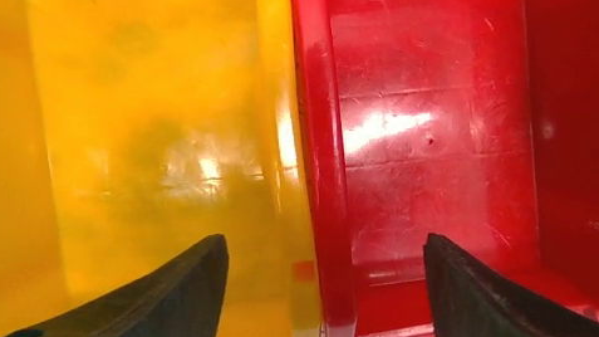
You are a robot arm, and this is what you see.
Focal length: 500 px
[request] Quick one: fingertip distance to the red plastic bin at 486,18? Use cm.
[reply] 14.2 centimetres.
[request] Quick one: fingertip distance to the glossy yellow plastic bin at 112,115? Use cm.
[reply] 12.4 centimetres.
